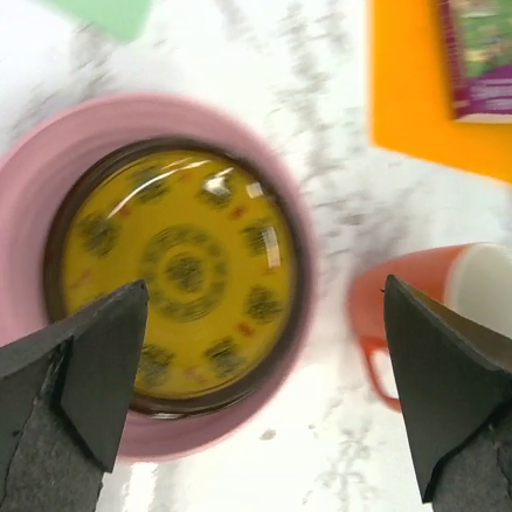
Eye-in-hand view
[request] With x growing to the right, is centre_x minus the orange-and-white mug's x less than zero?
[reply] Yes
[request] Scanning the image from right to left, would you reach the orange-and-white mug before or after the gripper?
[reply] Before
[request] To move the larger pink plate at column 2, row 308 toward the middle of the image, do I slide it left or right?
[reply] Right
